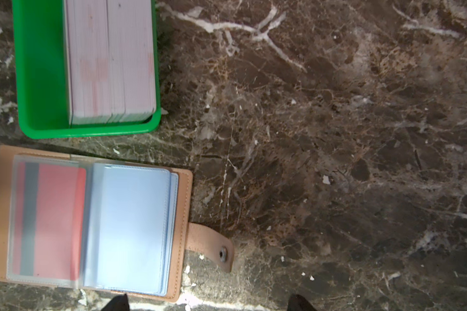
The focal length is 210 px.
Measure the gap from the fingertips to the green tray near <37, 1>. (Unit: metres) 0.216
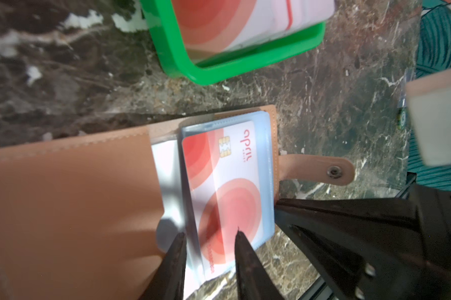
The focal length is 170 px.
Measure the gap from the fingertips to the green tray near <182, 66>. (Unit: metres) 0.085
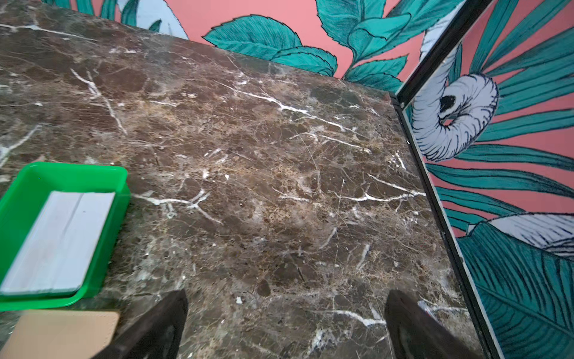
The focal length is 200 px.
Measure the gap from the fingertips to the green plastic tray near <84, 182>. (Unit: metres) 0.266
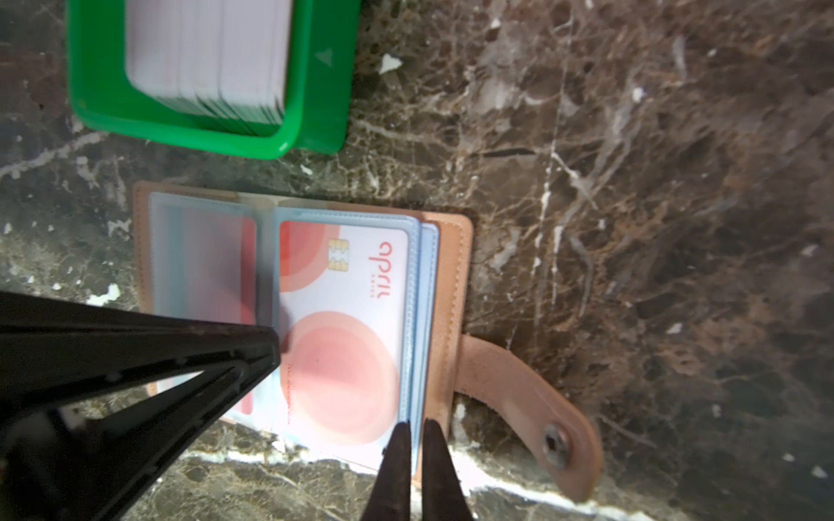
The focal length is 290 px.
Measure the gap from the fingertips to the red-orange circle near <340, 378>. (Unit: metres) 0.038
